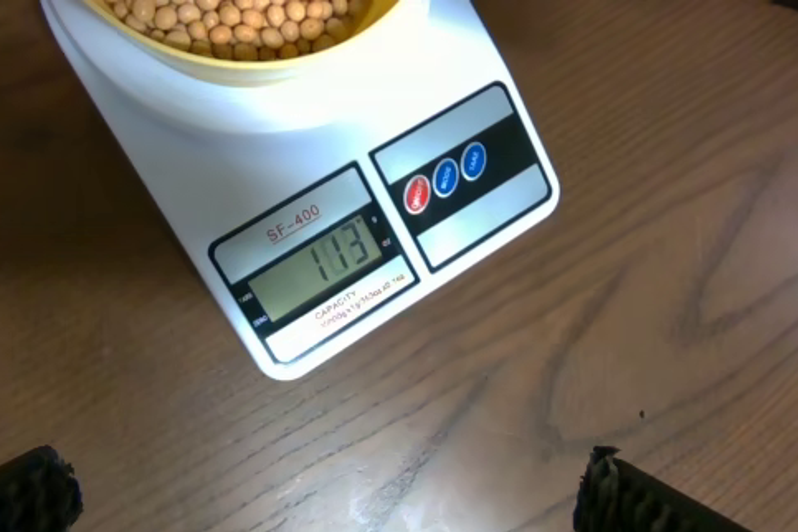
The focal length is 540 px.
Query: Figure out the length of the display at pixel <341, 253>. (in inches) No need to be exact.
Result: 2
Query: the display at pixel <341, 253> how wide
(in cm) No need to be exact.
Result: 2
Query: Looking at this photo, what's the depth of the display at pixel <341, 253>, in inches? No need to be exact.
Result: 8
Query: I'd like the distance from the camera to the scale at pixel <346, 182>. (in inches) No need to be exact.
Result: 8
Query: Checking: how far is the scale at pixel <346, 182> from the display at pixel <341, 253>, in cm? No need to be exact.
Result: 3
